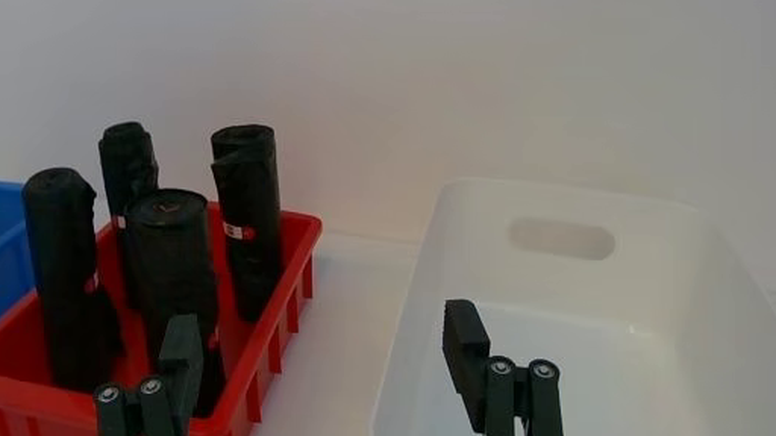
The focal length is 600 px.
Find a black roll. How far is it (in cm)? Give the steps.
Position in the image: (84, 336)
Edges: (37, 285), (97, 275)
Size in pixels = √((97 − 37)² + (285 − 275)²) = 61 px
Real size ≈ 3.7 cm
Depth = focal length × real size ÷ size in pixels = 600 × 3.7 ÷ 61 = 36.4 cm
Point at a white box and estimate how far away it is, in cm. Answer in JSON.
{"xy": [616, 286], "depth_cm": 46.0}
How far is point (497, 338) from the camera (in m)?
0.467
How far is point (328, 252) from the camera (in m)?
0.596
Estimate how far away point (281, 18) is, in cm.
55.7
